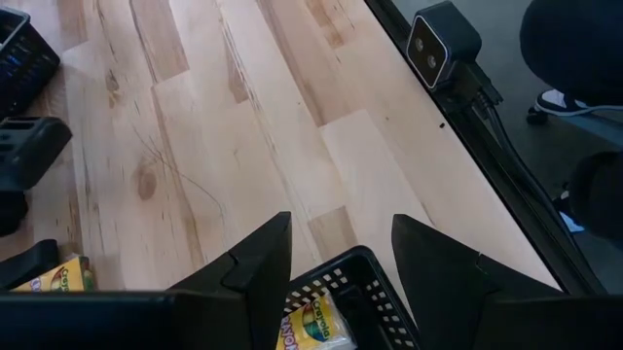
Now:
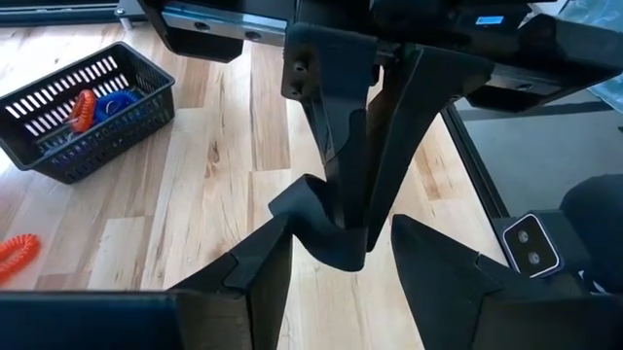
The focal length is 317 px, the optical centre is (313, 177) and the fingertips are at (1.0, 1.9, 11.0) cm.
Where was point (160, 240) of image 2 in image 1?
[85, 178]
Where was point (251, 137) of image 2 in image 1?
[144, 54]
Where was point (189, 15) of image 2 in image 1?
out of view
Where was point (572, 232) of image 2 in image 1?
[459, 19]
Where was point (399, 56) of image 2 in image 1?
out of view
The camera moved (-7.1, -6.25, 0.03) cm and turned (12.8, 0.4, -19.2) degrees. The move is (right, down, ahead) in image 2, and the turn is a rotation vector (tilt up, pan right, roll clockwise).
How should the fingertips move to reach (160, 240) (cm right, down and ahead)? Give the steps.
In image 1: (85, 178)
Lens distortion: small
With the camera's turn undone = (85, 178) rotated by (-12.8, -0.4, 19.2) degrees = (83, 172)
Parallax in x = 83 - 160 = -77 px
Pixels from centre = 83 - 313 = -230 px
Depth = (focal length * move right - pixels from centre * move ahead) / parallax = (317 * (-7.1) - (-230) * 0.03) / (-77) = (-2250.7 - (-6.9)) / (-77) = -2243.8 / (-77) = 29.1 cm
Right of the camera ≈ -14.2 cm
Down from the camera ≈ 5.9 cm
Offset = (right, down, depth) - fingertips = (-14.2, 5.9, 29.1) - (1.0, 1.9, 11.0) = (-15.2, 4.0, 18.1) cm
Between the fingers? no
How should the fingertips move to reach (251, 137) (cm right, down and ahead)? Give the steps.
In image 1: (144, 54)
Lens distortion: small
With the camera's turn undone = (144, 54) rotated by (-12.8, -0.4, 19.2) degrees = (189, 84)
Parallax in x = 189 - 251 = -62 px
Pixels from centre = 189 - 313 = -124 px
Depth = (focal length * move right - pixels from centre * move ahead) / parallax = (317 * (-7.1) - (-124) * 0.03) / (-62) = (-2250.7 - (-3.72)) / (-62) = -2246.98 / (-62) = 36.2 cm
Right of the camera = (x - centre x) * depth / focal length = (251 - 313) * 36.2 / 317 = -7.1 cm
Down from the camera = (y - centre y) * depth / focal length = (137 - 177) * 36.2 / 317 = -4.6 cm
Offset = (right, down, depth) - fingertips = (-7.1, -4.6, 36.2) - (1.0, 1.9, 11.0) = (-8.1, -6.5, 25.2) cm
Between the fingers? no
